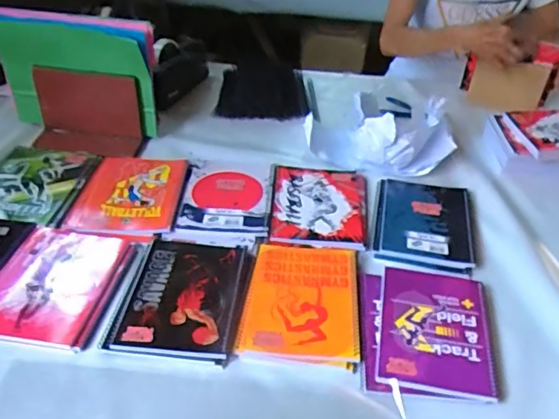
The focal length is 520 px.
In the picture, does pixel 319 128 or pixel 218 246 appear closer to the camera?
pixel 218 246

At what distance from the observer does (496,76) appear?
1143mm

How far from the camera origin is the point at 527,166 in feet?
3.161

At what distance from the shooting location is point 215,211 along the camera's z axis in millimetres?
864

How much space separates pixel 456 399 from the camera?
0.625 m

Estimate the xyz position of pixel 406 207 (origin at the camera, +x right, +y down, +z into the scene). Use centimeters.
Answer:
(22.1, -0.3, 90.5)

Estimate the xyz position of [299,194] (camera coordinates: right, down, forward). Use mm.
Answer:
(34, -26, 908)

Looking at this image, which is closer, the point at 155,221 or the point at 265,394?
the point at 265,394

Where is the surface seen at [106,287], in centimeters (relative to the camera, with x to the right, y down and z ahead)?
(-24.4, 11.0, 74.9)

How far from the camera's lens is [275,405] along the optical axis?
24.63 inches

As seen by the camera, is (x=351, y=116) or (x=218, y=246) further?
(x=351, y=116)

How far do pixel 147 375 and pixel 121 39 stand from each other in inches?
21.63

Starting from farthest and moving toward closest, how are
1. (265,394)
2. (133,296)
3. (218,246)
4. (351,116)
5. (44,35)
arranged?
(351,116)
(44,35)
(218,246)
(133,296)
(265,394)

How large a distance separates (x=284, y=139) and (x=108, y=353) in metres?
0.556

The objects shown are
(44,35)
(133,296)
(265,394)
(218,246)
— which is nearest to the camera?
(265,394)

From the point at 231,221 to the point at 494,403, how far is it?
461 millimetres

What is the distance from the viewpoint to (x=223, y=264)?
77.9 centimetres

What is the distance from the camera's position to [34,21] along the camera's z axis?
90.6 cm

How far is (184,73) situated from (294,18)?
1292mm

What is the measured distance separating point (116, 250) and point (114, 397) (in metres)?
0.253

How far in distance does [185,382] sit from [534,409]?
16.79 inches

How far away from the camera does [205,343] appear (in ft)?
2.202

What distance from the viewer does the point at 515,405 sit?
625 millimetres
